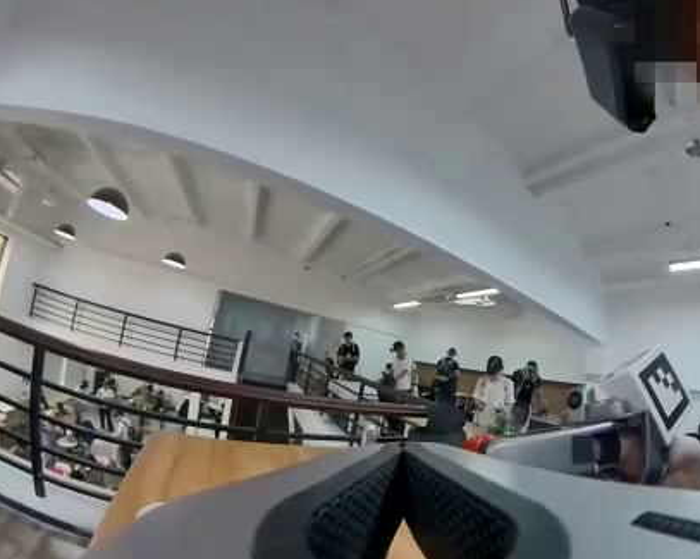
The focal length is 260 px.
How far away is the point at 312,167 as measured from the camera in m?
1.355

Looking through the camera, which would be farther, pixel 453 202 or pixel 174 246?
pixel 174 246

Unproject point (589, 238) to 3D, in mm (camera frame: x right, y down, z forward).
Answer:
(2879, -629, 2413)

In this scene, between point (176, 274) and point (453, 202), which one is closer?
point (453, 202)

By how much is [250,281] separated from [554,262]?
5594mm

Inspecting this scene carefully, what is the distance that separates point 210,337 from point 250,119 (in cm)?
518.0

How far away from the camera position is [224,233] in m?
5.684

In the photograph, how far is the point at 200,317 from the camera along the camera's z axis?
17.540ft

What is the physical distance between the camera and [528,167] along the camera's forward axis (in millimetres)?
2102

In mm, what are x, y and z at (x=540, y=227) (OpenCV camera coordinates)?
(1824, -570, 2134)

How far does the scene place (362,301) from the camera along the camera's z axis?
6.272 meters

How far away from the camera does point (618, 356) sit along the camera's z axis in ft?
7.600

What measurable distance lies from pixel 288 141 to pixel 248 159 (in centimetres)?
23.2

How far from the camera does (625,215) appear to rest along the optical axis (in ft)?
6.240

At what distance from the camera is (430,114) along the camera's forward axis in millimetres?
1777

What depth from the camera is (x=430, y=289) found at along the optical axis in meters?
5.072

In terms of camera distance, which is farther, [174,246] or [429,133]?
[174,246]

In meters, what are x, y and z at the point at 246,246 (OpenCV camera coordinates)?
(-2.287, -0.746, 5.844)

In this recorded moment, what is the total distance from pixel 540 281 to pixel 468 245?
1.004m

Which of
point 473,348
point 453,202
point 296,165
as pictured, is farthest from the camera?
point 473,348

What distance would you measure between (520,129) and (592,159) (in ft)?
2.267

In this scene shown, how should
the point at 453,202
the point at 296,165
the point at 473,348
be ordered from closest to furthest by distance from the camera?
1. the point at 296,165
2. the point at 453,202
3. the point at 473,348

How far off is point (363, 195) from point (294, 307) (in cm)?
491.0
